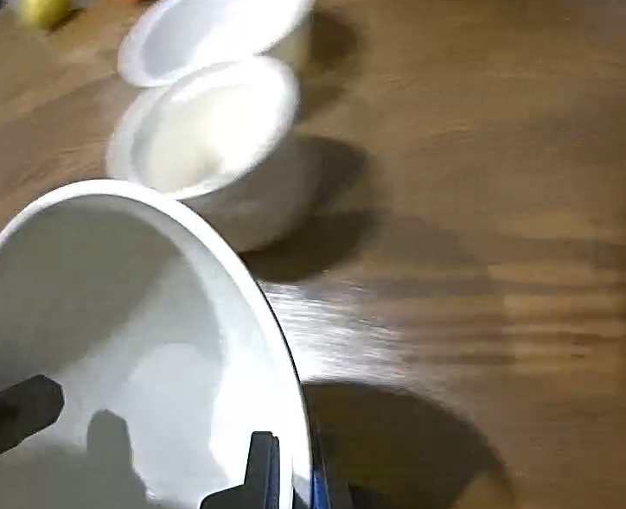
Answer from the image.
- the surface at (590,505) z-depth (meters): 0.161
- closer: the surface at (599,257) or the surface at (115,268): surface at (115,268)
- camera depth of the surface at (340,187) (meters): 0.262
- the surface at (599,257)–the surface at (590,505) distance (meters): 0.102
